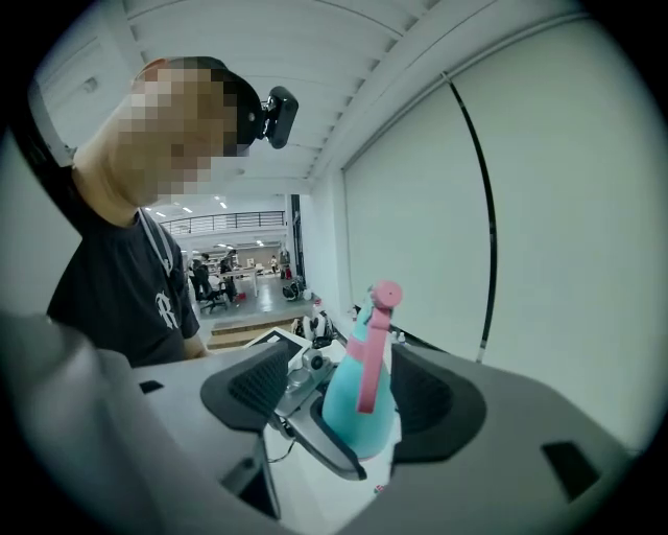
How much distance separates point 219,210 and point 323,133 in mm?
6229

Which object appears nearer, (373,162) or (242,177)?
(373,162)

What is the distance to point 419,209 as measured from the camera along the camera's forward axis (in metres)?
1.132

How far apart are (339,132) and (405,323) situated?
224.1 centimetres

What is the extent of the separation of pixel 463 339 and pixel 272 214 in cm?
733.1

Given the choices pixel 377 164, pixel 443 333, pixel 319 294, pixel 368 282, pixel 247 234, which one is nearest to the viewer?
pixel 443 333

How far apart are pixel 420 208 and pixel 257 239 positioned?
22.060ft

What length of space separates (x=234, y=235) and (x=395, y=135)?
6.903m

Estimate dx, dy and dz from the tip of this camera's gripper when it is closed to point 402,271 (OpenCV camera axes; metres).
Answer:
(0.608, -0.023, 1.283)

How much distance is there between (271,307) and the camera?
11.742 feet

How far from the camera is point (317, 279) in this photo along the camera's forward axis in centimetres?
326.0

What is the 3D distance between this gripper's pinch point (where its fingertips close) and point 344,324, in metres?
2.234

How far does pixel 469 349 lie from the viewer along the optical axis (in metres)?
0.822

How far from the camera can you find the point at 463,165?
2.397 feet

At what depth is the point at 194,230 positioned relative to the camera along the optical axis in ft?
17.404

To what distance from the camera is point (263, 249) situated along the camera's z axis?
6548mm

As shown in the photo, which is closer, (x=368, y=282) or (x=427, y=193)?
(x=427, y=193)

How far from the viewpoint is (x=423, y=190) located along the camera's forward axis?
3.486ft

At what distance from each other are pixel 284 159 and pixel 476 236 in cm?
271.1

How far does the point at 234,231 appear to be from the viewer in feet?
19.555

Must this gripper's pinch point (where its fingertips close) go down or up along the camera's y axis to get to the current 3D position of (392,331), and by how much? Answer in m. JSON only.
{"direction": "down", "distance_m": 0.619}

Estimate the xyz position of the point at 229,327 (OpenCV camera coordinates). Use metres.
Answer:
(-2.381, 1.315, 2.950)

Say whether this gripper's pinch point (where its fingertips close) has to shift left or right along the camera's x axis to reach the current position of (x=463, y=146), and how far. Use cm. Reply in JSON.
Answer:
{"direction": "right", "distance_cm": 81.5}

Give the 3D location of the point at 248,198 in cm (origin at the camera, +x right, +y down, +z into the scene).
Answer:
(-381.7, -302.3, 596.3)

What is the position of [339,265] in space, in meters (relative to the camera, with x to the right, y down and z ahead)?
(0.037, -0.028, 2.289)

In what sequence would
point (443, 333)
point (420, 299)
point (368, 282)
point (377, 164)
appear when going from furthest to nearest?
point (368, 282) > point (377, 164) > point (420, 299) > point (443, 333)
